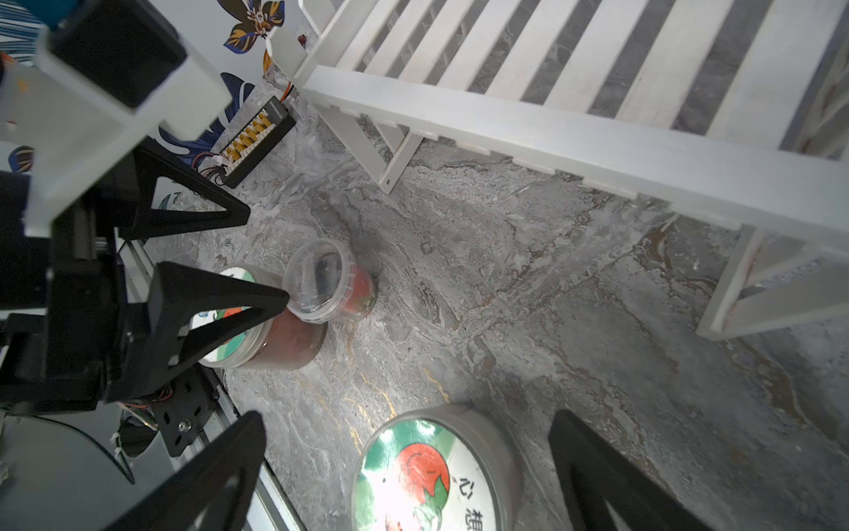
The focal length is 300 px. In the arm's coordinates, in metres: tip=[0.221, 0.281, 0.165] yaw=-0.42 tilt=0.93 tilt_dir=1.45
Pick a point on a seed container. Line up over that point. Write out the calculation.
Seed container: at (322, 280)
Where the gripper would land: (488, 412)
Offset right in the picture ~ -0.120 m
Offset up in the picture ~ 0.094 m
Picture right, in the arm's axes = (cos(yaw), sin(yaw)) = (cos(-0.42), sin(-0.42)) = (0.913, -0.408)
Picture up, in the arm's axes = (-sin(yaw), cos(yaw)) = (0.408, 0.913)
Move = offset right * picture right + offset up * picture up = -0.120 * (0.913, -0.408) + 0.094 * (0.408, 0.913) = (-0.071, 0.135) m
Goal = tip + move = (0.221, 0.281) + (-0.071, 0.135) = (0.150, 0.416) m
Length of the move = sqrt((-0.071)**2 + 0.135**2) = 0.153 m
Lined up already (within 0.02 m)? 0.153 >= 0.02, so no
